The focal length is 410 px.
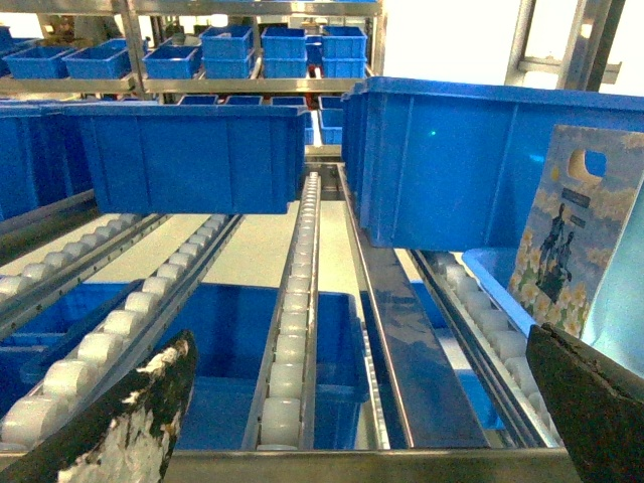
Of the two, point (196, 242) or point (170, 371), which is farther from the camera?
point (196, 242)

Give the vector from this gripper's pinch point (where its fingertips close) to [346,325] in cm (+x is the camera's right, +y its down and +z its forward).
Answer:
(2.3, 13.9, 78.1)

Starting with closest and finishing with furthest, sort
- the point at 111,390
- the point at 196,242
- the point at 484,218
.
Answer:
the point at 111,390, the point at 484,218, the point at 196,242

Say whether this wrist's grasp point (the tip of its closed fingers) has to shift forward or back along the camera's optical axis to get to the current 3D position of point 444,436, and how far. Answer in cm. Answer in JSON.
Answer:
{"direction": "forward", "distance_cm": 11.4}

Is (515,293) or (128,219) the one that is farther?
(128,219)

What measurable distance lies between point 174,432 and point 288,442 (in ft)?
0.546

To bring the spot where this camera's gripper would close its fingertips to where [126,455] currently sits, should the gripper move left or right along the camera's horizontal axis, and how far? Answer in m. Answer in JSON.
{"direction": "left", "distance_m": 0.045}

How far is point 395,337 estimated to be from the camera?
0.966 feet

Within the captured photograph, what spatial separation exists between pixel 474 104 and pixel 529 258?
0.155m

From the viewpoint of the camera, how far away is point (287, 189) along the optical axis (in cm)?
67.9

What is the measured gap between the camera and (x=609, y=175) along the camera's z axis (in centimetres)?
24.5

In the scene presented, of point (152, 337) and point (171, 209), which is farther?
point (171, 209)

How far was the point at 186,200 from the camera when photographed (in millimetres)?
651

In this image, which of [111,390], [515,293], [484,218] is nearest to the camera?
[111,390]

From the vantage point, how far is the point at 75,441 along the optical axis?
65 millimetres

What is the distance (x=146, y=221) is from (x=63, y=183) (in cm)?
14.3

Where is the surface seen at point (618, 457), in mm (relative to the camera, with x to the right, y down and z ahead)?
(53, 38, 74)

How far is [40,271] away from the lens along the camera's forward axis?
44.2 cm

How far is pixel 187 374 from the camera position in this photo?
0.305ft

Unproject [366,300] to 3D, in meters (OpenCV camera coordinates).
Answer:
(0.032, 0.045, 0.372)

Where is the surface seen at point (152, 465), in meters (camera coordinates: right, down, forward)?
(-0.036, 0.043, 0.080)

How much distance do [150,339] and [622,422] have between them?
364mm

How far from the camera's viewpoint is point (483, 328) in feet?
1.115

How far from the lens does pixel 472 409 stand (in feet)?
0.770

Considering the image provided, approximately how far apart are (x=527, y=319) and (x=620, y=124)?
0.813ft

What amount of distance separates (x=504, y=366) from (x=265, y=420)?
0.172 meters

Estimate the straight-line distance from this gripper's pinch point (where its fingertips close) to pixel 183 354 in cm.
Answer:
4.3
